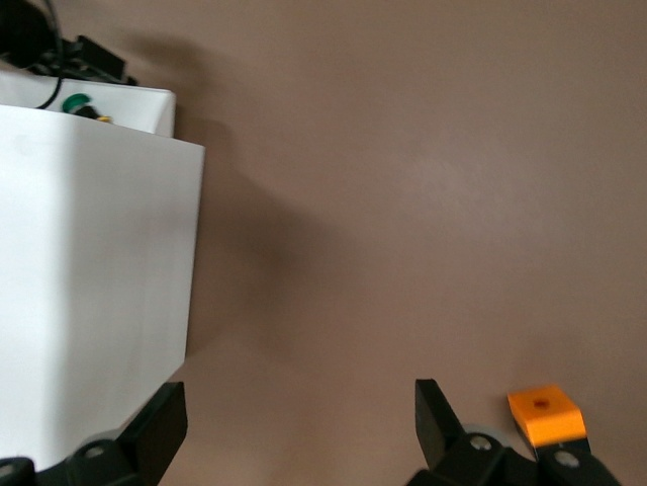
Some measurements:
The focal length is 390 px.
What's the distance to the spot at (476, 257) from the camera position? Close to 572 mm.
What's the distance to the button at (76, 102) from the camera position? Close to 528 mm.
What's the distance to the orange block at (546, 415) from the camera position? Close to 528 mm.
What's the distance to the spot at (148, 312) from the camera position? Close to 492 mm.
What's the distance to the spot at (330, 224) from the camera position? Close to 589 mm.
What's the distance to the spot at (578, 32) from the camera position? Close to 513 mm.
